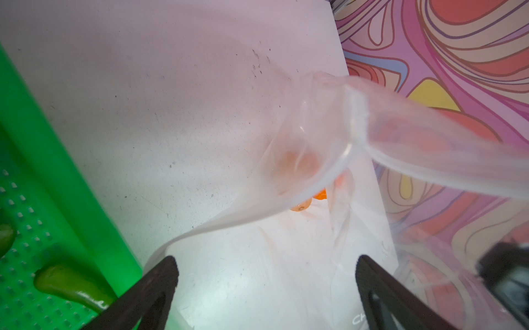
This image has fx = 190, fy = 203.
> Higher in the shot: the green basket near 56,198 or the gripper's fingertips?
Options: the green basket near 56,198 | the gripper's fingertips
the green basket near 56,198
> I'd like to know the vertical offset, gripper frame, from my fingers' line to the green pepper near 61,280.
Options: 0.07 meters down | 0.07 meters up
0.07 meters down
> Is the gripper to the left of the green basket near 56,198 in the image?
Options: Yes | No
No
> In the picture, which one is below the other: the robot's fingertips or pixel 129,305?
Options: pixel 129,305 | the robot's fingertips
pixel 129,305
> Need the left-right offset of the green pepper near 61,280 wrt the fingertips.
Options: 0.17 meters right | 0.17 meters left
0.17 meters left
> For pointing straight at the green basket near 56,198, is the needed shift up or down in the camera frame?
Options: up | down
up
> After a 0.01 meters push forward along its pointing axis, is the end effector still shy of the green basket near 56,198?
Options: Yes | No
Yes
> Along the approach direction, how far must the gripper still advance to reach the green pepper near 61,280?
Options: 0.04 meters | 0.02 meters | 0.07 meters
0.04 meters
